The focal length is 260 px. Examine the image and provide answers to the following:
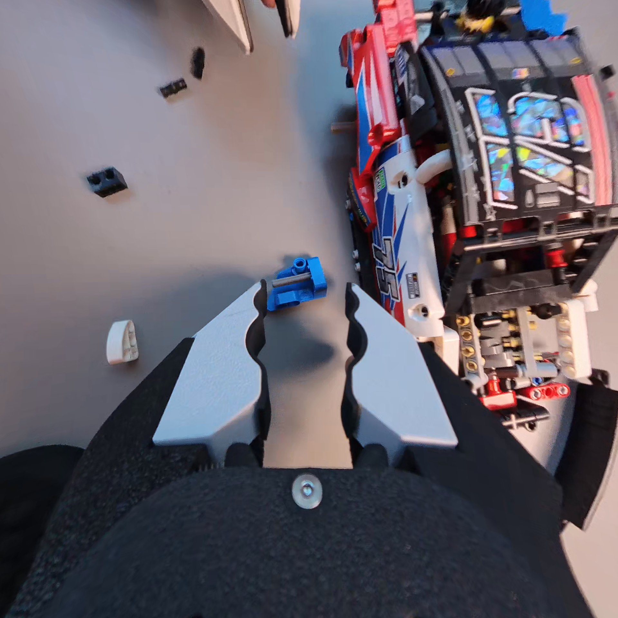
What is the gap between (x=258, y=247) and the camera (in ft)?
0.538

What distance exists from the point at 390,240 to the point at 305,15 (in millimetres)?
167

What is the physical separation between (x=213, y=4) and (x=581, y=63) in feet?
0.510

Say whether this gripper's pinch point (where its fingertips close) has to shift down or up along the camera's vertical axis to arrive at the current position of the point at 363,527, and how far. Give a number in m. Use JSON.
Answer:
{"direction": "down", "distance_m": 0.052}

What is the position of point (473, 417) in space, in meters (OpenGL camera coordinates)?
(0.043, -0.028, -0.067)

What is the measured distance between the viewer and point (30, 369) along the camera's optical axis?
151 mm

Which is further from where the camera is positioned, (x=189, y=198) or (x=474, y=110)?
(x=189, y=198)

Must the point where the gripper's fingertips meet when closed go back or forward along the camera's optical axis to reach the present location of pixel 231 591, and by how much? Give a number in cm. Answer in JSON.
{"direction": "back", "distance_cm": 11.4}

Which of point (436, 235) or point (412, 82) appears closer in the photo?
point (412, 82)

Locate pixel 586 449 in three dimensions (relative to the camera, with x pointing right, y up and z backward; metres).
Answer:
(0.172, -0.087, -0.161)

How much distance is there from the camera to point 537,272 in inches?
4.78

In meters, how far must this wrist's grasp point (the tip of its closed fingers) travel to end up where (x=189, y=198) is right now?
0.093

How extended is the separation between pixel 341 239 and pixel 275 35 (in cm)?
13.9

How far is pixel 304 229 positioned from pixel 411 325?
0.291 feet

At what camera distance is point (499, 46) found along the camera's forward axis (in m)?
0.113

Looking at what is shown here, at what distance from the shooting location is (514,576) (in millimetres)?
40

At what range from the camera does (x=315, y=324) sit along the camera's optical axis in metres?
0.165

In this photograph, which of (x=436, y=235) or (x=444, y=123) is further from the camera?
(x=436, y=235)

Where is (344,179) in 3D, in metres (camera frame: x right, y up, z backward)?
(0.023, 0.085, -0.169)

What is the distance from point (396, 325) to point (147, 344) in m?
0.144

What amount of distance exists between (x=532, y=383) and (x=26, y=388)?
11.35 inches

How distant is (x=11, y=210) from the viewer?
15.3 centimetres

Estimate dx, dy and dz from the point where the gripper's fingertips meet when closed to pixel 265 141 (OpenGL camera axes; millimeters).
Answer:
(-28, 93, -13)

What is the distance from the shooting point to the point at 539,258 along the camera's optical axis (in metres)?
0.129

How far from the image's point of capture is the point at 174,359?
0.084 m

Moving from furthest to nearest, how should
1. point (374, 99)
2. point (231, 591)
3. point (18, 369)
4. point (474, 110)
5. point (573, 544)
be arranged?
point (573, 544) → point (18, 369) → point (374, 99) → point (474, 110) → point (231, 591)

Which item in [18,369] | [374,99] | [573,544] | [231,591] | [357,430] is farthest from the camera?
[573,544]
